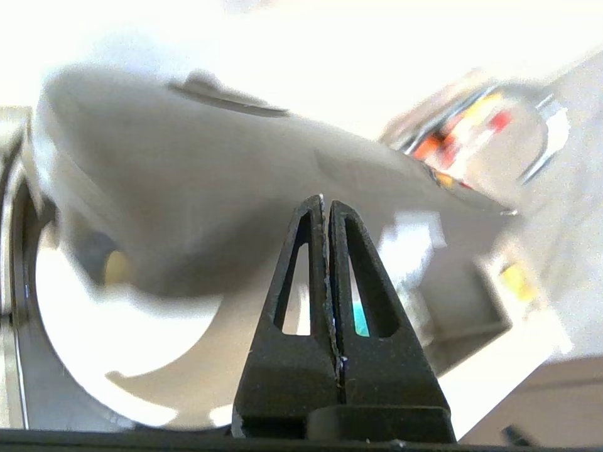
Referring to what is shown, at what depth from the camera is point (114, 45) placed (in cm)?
41.4

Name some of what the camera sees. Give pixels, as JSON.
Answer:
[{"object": "pot", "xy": [116, 344]}, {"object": "lid", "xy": [205, 189]}]

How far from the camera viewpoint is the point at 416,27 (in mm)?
589

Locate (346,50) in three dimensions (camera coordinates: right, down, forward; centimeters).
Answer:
(6.2, -24.6, 57.2)

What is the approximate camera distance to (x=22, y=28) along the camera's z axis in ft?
1.173

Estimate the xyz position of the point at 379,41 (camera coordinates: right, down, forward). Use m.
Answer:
(0.109, -0.261, 0.580)

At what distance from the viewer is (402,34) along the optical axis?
1.931 ft

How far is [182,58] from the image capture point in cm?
46.2

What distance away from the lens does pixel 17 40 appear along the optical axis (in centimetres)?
36.4

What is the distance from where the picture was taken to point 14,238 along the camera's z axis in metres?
0.332

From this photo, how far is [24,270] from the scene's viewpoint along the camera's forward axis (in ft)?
1.078
